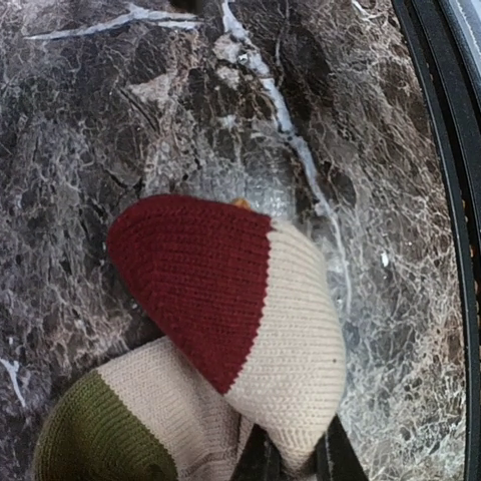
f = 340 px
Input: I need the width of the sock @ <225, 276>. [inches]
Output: Approximately 1.6 inches.
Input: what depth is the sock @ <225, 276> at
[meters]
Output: Approximately 0.071 meters.
